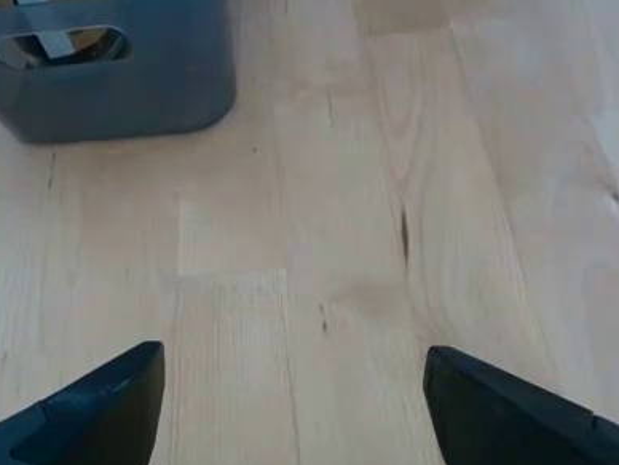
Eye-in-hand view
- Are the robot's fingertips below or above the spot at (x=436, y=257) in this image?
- below
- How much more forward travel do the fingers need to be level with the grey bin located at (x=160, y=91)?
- 5.6 in
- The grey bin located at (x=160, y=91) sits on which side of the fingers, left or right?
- left
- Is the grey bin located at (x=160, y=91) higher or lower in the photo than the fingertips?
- higher
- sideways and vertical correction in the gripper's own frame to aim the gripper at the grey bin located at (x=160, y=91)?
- left: 1.8 in and up: 2.2 in
